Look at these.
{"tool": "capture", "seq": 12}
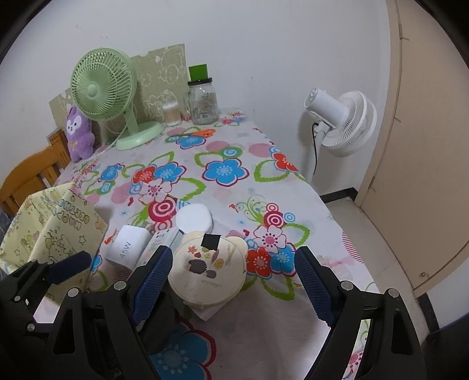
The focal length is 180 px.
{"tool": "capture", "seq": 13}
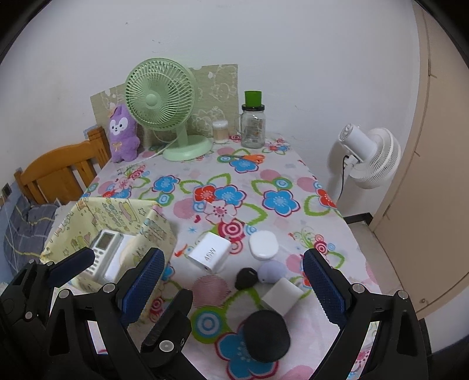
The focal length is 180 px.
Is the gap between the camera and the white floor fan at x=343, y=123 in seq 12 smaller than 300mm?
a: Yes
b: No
b

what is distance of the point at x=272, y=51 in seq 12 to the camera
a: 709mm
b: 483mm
b

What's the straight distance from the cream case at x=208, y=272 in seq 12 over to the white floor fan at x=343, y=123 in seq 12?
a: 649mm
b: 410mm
a

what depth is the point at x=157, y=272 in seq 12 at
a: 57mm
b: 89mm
b

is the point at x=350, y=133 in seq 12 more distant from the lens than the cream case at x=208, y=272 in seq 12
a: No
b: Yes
b

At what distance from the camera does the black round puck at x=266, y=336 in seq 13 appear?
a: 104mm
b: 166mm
b

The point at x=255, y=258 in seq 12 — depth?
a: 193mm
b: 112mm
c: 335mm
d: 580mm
a

